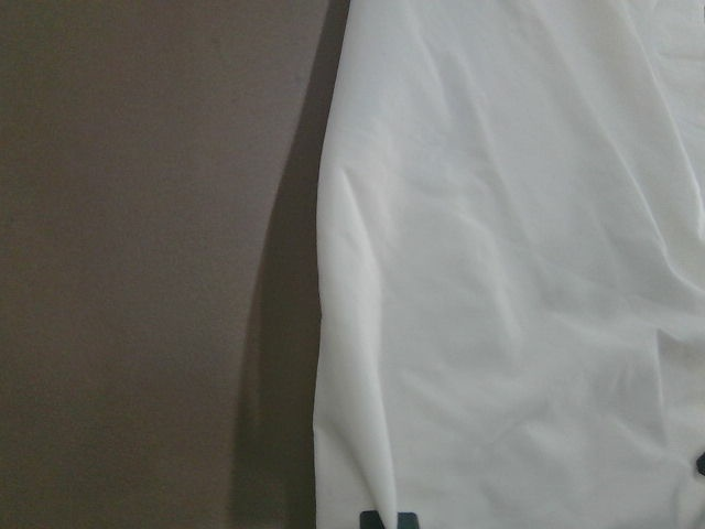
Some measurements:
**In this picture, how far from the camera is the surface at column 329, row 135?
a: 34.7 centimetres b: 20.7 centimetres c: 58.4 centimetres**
b

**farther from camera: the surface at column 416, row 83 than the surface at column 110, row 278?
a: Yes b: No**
a

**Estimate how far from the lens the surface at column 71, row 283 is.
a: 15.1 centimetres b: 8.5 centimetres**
a

